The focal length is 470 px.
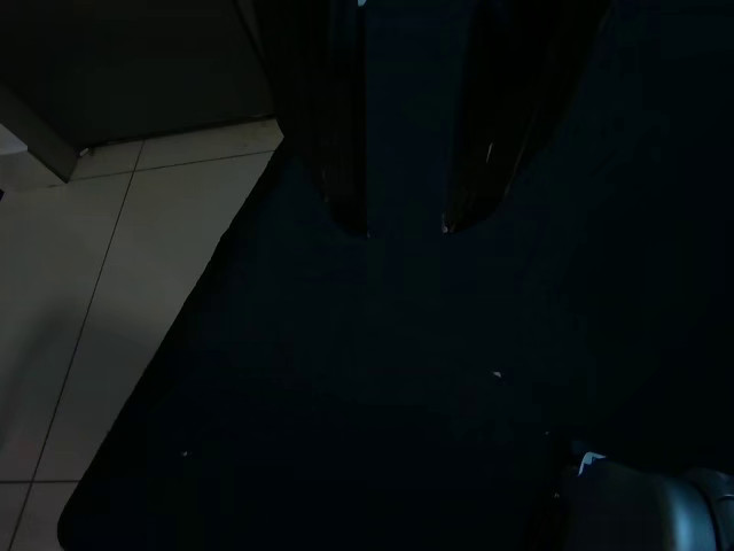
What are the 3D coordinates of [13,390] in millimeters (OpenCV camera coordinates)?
(-671, 228, 876)

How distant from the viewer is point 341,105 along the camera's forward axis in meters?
0.067

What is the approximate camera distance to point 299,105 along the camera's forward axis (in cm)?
6.7

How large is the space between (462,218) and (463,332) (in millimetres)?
282

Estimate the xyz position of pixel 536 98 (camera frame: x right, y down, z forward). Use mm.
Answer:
(24, -25, 66)

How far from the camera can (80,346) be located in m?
0.875

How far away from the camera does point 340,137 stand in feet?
0.233

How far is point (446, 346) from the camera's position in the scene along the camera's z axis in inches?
14.08

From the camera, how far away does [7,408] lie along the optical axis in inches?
34.38

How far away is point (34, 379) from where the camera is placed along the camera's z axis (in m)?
0.877

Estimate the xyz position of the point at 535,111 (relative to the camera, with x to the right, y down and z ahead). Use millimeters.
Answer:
(24, -23, 68)

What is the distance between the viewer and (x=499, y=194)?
0.083 metres

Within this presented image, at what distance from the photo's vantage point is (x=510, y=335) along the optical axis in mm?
353
